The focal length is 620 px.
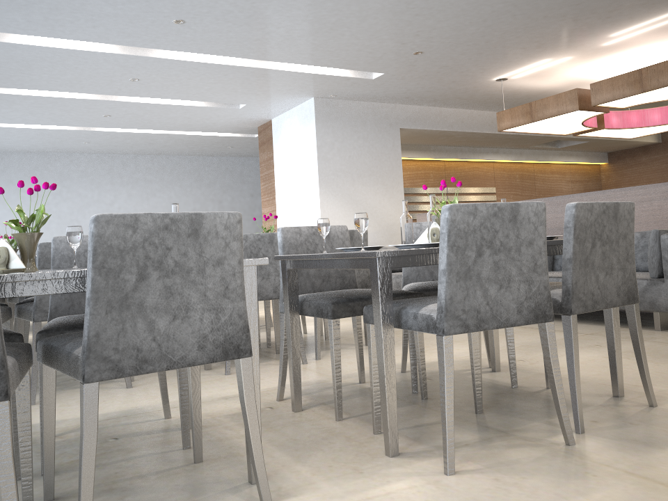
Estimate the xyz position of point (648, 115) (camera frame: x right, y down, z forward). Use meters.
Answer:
(3.82, -1.63, 7.35)

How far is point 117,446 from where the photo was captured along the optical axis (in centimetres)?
222

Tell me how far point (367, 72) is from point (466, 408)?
498cm

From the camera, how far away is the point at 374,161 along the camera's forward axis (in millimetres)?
7787

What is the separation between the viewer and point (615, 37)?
5749 mm

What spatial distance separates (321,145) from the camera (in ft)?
24.4

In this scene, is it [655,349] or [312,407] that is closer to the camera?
[312,407]

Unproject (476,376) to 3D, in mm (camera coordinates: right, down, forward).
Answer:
(538, 473, 2350)

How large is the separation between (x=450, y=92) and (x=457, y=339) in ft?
14.2

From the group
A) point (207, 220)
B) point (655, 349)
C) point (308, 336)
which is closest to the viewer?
point (207, 220)

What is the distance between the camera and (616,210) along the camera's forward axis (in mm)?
2205

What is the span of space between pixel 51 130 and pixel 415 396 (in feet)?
24.6

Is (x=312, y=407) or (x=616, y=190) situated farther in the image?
(x=616, y=190)

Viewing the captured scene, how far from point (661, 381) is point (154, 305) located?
2.23 meters

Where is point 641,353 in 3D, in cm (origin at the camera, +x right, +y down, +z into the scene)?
(114, 38, 231)

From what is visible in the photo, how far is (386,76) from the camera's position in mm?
6632

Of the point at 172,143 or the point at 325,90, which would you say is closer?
the point at 325,90

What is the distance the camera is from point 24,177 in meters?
9.91

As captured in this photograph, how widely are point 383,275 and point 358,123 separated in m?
6.00

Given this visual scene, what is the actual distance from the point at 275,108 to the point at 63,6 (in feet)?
12.3

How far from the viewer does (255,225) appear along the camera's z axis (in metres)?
11.8

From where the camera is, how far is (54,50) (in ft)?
17.2

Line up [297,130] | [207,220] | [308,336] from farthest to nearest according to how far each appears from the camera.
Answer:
1. [297,130]
2. [308,336]
3. [207,220]
